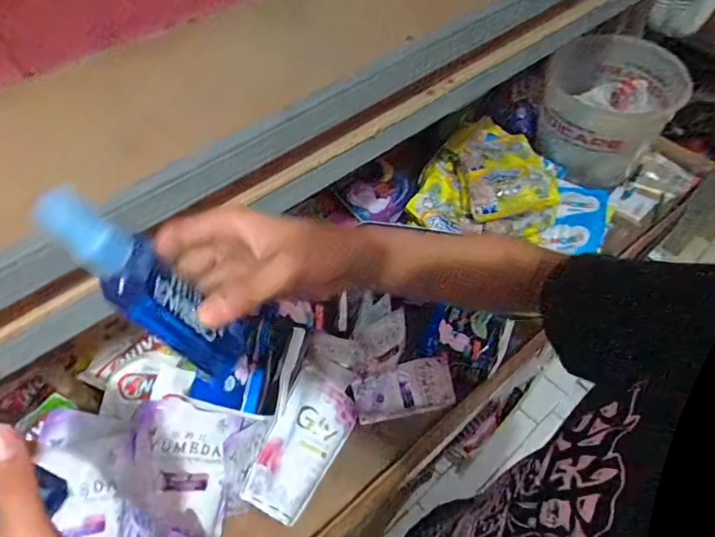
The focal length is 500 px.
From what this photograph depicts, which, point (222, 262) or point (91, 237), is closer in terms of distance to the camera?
point (91, 237)

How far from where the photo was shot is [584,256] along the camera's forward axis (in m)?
0.459

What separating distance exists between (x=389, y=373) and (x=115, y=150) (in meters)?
0.484

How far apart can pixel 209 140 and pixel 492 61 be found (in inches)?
14.36

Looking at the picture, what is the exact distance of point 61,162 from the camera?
0.544 meters

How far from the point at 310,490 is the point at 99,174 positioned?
48.0cm

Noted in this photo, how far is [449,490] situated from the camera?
4.596 ft

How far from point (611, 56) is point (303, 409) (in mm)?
962

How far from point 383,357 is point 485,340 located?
0.158m

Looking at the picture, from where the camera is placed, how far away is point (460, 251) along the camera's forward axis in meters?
0.432

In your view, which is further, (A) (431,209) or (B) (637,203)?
(B) (637,203)

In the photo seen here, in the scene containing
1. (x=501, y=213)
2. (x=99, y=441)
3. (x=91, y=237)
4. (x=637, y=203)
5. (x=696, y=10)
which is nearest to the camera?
(x=91, y=237)

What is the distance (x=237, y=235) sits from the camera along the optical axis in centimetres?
33.0

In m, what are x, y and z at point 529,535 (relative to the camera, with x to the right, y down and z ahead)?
(0.105, 0.162, 0.303)

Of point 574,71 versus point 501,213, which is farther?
point 574,71

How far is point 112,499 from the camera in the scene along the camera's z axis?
0.617 m

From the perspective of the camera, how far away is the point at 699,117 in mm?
1755

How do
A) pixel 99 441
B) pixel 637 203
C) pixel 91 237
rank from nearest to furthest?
pixel 91 237, pixel 99 441, pixel 637 203

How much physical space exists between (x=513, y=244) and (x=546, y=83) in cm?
73.2

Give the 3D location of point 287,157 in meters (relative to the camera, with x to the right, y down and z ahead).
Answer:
(-0.064, -0.101, 0.453)

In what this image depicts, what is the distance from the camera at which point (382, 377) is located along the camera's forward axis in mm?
765

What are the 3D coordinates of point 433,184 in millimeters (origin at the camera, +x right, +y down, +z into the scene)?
(135, -149, 888)

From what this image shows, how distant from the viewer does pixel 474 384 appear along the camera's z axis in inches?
30.58
